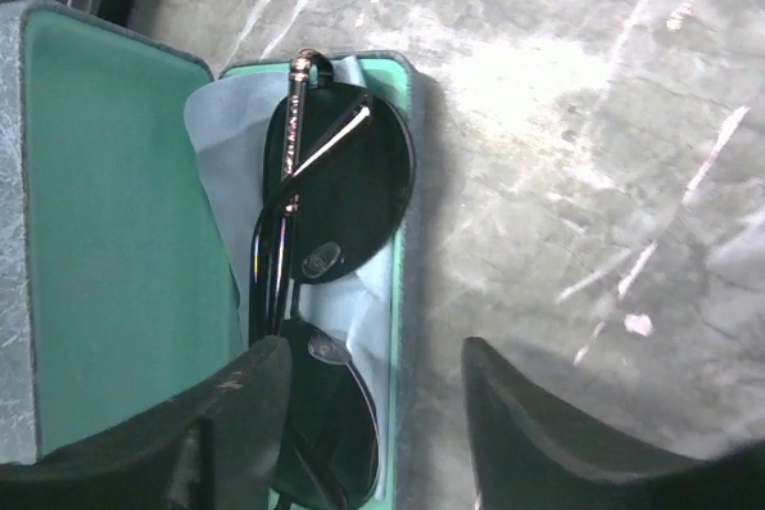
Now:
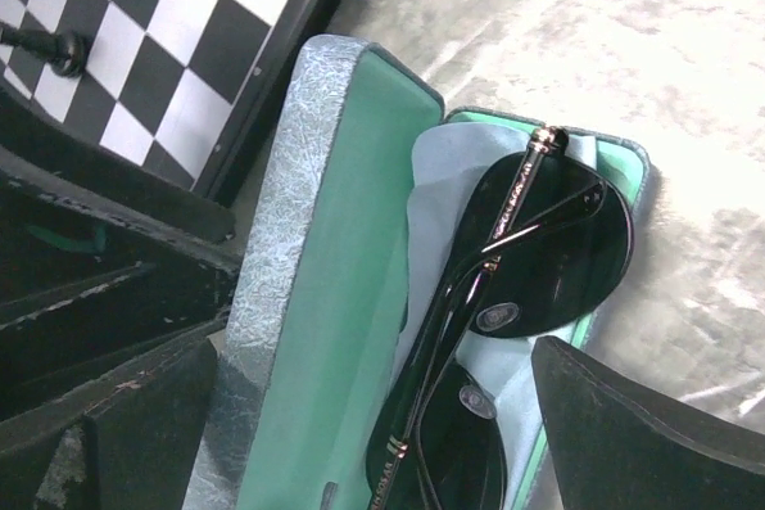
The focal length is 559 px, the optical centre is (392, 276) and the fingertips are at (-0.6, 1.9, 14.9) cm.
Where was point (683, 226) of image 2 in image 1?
[532, 121]
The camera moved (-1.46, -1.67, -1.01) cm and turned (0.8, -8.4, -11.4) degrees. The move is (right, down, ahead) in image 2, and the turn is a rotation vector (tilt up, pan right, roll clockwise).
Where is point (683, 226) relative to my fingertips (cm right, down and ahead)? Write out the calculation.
Same point in image 1: (532, 121)
Lens distortion: small
With the camera's turn undone = (532, 121) rotated by (-0.8, 8.4, 11.4) degrees = (651, 162)
Shift in y = 162 − 226 = -64 px
Pixels from centre = 162 − 276 = -114 px
Depth = (focal length × move down − pixels from centre × move ahead) ÷ shift = (559 × (-1.67) − (-114) × (-1.01)) ÷ (-64) = (-933.53 − 115.14) ÷ (-64) = -1048.67 ÷ (-64) = 16.4 cm
Right of the camera = (x − centre x) × depth ÷ focal length = (683 − 392) × 16.4 ÷ 559 = 8.5 cm
Down from the camera = (y − centre y) × depth ÷ focal length = (226 − 276) × 16.4 ÷ 559 = -1.5 cm
From the fingertips = (right, down, depth) − fingertips = (8.5, -1.5, 16.4) − (-0.6, 1.9, 14.9) = (9.1, -3.4, 1.5) cm
Would closing now pinch that exact spot? no
